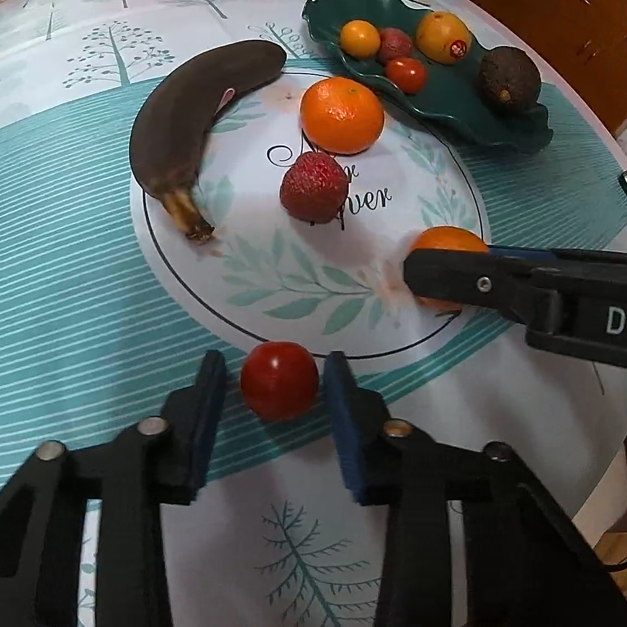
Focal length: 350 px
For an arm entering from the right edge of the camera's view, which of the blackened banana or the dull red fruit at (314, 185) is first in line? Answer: The dull red fruit.
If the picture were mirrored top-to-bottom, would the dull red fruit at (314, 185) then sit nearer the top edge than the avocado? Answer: Yes.
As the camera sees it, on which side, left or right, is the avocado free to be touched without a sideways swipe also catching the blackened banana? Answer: Right.
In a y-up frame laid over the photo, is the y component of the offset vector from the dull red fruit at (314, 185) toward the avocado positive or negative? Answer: Positive.
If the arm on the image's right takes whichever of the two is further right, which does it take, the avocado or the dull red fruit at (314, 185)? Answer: The avocado.
